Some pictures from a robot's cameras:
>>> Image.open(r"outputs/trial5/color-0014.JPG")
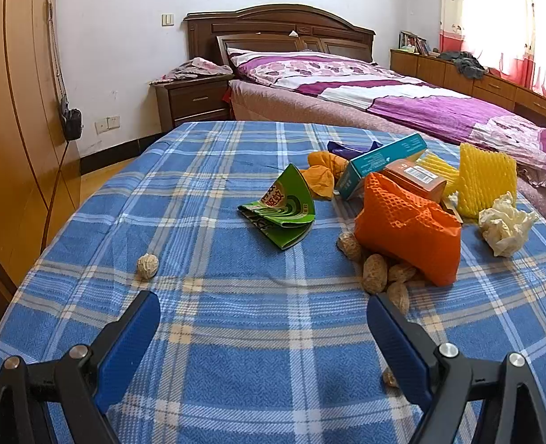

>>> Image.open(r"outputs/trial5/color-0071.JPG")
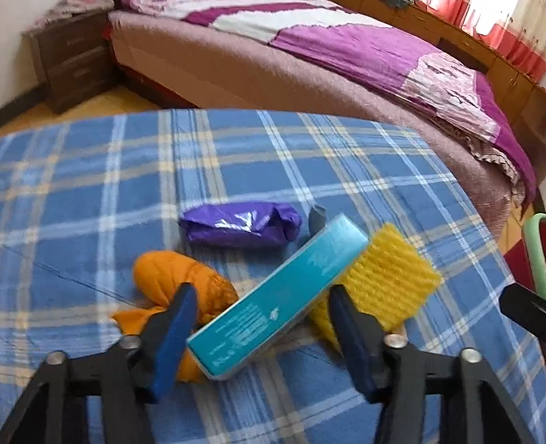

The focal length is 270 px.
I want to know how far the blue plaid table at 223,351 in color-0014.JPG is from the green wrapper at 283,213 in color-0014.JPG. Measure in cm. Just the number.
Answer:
12.1
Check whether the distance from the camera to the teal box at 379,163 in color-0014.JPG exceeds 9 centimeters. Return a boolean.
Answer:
True
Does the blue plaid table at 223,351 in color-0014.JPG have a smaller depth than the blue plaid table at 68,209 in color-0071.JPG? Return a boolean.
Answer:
True
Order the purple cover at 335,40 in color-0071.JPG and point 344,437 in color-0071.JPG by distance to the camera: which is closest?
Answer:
point 344,437 in color-0071.JPG
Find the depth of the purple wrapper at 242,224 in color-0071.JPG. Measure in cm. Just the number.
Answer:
16.1
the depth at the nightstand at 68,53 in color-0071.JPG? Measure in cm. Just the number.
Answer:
87.4
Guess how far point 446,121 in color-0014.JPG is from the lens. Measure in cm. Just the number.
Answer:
75.6
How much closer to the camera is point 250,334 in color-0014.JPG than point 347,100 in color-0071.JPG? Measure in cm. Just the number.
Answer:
49.5
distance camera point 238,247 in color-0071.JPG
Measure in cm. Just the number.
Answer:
16.8
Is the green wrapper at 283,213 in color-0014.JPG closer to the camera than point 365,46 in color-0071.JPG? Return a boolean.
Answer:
True
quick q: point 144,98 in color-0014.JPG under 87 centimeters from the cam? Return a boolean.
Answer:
False
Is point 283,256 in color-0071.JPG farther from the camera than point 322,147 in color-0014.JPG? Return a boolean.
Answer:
False
